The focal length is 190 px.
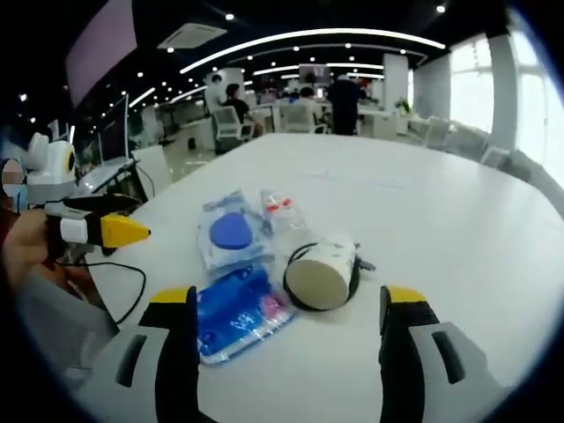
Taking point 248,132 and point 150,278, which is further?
point 248,132

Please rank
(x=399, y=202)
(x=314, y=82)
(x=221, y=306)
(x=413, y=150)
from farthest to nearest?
(x=314, y=82), (x=413, y=150), (x=399, y=202), (x=221, y=306)

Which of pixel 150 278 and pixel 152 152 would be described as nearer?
pixel 150 278

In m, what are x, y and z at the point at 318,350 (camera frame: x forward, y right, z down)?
(0.158, 0.035, 0.156)

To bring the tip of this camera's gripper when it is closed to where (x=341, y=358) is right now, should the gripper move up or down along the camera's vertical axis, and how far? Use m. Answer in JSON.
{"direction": "down", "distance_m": 0.106}

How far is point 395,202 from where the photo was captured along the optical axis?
1.267 feet

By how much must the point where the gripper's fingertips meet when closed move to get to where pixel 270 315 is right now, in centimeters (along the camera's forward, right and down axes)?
(6.9, -3.1, 7.4)

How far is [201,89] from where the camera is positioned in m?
4.41

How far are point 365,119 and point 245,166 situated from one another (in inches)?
119.16

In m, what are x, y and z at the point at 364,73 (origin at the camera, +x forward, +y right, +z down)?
(4.320, 2.406, -4.138)

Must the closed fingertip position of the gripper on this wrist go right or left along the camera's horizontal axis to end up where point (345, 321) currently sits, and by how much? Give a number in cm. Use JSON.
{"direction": "right", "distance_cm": 5.8}

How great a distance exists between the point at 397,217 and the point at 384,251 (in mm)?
111

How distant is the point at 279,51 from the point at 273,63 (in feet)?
2.01

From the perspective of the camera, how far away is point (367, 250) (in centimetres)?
27.7

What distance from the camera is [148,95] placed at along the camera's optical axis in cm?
361.7

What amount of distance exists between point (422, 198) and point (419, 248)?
19.9 cm

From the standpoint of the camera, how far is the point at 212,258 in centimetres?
27.2

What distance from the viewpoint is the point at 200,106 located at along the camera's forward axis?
182.05 inches

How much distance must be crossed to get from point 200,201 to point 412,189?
0.58 metres

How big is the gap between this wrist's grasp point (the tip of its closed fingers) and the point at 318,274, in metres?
0.06

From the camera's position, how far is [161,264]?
0.27 metres

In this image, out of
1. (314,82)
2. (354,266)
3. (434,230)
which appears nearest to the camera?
(354,266)

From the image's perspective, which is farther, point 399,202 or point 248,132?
point 248,132

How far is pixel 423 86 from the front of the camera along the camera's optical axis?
10.689ft

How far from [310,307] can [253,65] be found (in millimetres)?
6331

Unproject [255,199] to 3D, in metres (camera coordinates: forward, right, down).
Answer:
(0.441, -0.074, -0.019)

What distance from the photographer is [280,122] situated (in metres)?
3.49
